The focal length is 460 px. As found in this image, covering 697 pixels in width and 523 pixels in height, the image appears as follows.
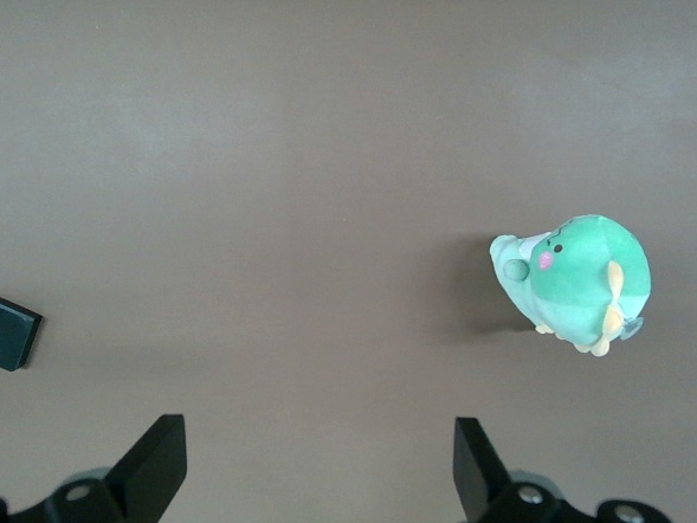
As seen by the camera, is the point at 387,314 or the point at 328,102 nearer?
the point at 328,102

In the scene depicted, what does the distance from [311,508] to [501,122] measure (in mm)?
580

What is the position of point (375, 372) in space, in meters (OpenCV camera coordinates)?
(0.037, 0.148, 0.612)

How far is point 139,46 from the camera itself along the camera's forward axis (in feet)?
1.79

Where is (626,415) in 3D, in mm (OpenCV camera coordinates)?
(380, 211, 614)

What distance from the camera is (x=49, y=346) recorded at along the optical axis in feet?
2.02

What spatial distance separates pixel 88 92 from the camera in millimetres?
557

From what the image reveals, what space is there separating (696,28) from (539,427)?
0.53m

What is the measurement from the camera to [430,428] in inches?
24.56

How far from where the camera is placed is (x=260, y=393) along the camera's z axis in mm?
621

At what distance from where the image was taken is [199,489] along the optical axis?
648mm

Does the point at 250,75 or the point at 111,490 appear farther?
the point at 250,75

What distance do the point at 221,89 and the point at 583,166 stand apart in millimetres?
452

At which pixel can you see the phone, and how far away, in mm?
(7,330), 595 mm

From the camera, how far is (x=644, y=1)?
522 mm

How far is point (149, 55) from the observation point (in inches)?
21.56

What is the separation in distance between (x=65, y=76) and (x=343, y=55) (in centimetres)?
33.8

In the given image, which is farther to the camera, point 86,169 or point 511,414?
point 511,414
